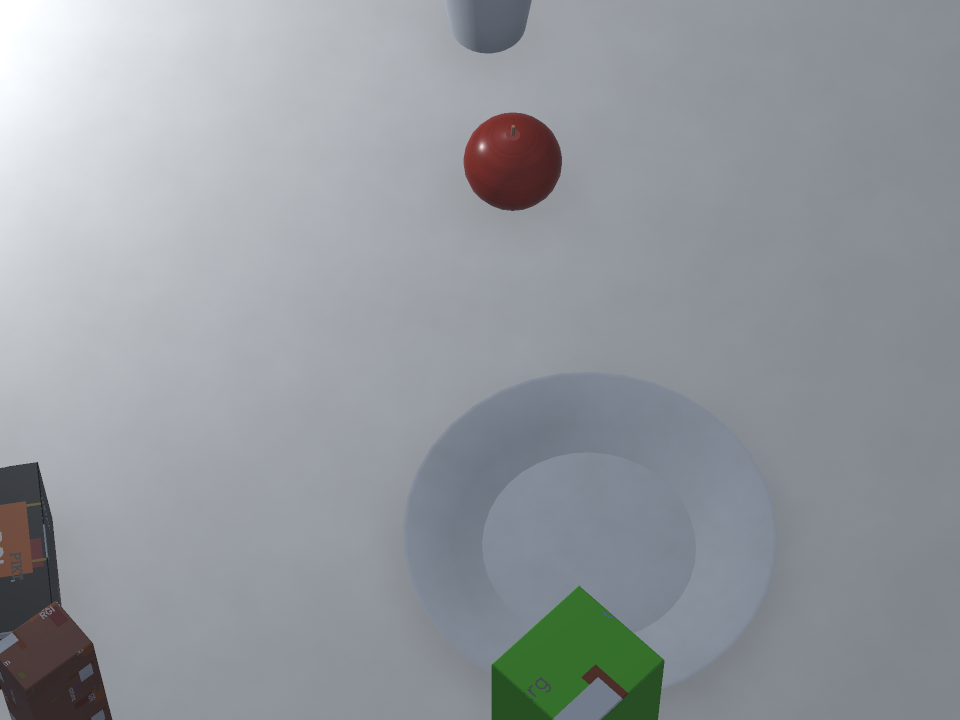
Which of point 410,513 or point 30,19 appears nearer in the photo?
point 410,513

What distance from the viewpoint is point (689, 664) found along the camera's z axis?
194.9 centimetres

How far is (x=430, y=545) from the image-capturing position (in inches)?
78.76

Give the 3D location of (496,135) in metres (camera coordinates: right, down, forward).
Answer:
(0.012, -0.160, 2.122)

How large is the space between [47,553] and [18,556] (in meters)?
0.019

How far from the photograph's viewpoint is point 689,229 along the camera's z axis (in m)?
2.156

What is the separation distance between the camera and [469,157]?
6.995 feet

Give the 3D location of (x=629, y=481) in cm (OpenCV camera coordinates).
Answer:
(10.3, 8.3, 204.1)

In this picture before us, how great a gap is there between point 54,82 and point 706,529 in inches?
23.99

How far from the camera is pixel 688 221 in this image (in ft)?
7.087

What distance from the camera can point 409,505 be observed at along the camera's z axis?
2.009m

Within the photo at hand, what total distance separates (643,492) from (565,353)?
0.413ft

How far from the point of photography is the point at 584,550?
2.013 meters

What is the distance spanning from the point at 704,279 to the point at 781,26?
23.9 cm

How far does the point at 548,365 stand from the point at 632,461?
0.099 meters

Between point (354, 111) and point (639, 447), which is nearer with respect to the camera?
point (639, 447)

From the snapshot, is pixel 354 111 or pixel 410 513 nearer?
pixel 410 513

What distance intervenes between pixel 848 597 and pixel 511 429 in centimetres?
25.7

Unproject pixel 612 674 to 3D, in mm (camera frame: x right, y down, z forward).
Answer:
(77, 182, 1723)

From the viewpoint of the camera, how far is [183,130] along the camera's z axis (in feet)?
7.233

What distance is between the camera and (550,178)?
6.988ft
